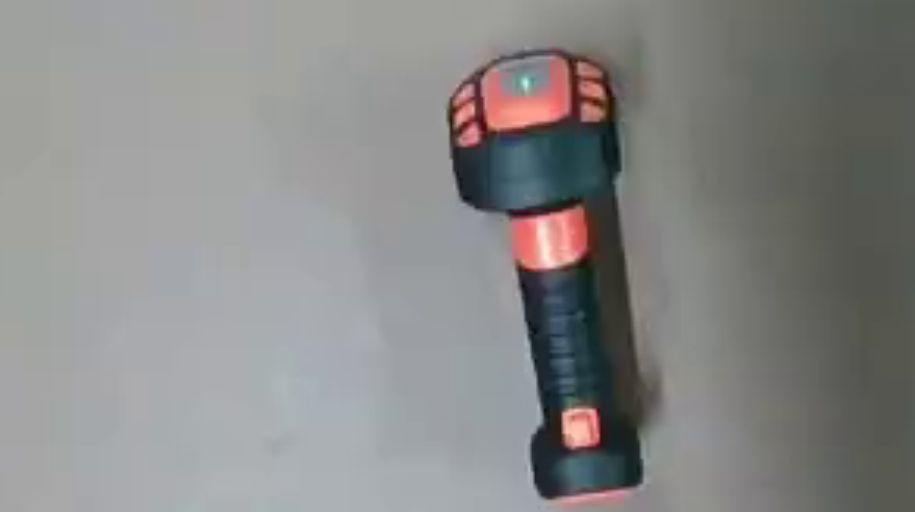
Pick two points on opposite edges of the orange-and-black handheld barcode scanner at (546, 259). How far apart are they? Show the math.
Real span ≈ 19.4 cm
Edges: (526, 53), (571, 500)
Span in pixels = √((571 - 526)² + (500 - 53)²) = 449 px
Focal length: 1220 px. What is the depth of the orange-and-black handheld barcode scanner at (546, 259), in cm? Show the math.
Depth = focal length × real span / span in pixels = 1220 × 19.4 / 449 = 52.7 cm
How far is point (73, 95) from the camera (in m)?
0.584
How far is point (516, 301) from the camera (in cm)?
57.9
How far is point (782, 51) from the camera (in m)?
0.547
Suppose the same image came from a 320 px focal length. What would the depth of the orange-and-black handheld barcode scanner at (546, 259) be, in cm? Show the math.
Depth = focal length × real span / span in pixels = 320 × 19.4 / 449 = 13.8 cm
